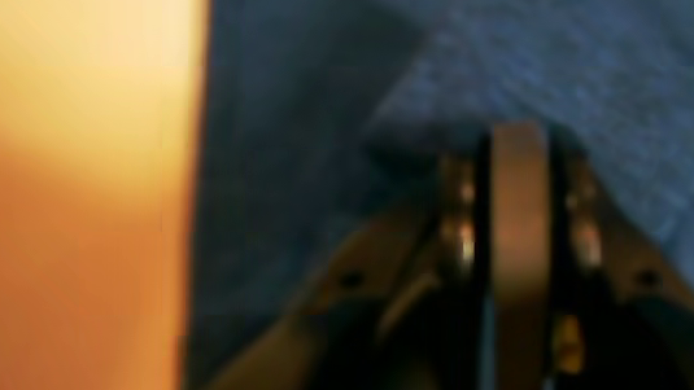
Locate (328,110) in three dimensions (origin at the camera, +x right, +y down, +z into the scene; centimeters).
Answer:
(-0.4, -2.3, 19.5)

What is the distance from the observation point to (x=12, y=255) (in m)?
0.217

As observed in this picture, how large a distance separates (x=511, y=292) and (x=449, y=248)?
0.011 m

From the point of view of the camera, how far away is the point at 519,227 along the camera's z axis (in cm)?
9.6

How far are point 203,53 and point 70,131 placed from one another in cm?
4.1

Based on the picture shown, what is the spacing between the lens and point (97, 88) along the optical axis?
0.208 m

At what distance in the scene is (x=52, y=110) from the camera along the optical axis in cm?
21.2

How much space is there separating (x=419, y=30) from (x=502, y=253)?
0.351 ft

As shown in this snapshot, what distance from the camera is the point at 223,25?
201 millimetres

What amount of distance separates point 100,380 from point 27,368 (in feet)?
0.067

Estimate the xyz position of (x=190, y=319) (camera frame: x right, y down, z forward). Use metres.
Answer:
(-0.041, 0.034, 0.207)

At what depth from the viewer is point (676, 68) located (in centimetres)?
17.2

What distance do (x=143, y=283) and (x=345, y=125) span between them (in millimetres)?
71

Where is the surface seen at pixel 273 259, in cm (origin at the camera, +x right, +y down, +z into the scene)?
(-1.9, 1.8, 20.1)

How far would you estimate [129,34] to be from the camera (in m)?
0.205

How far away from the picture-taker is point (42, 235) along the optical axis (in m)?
0.215

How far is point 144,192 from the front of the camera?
0.208 metres

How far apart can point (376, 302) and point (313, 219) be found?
4.48 inches
